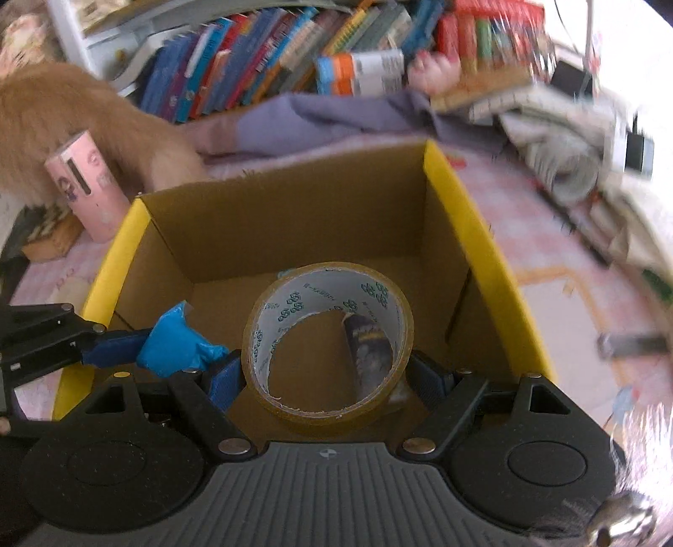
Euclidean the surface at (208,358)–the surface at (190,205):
143 mm.
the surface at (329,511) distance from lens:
39 mm.
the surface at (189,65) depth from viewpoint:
454 mm.
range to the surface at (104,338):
129 mm.
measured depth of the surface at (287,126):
436 mm.
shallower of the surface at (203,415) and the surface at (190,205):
The surface at (203,415).
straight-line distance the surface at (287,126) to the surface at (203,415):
457 mm.
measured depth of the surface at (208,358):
144 mm.
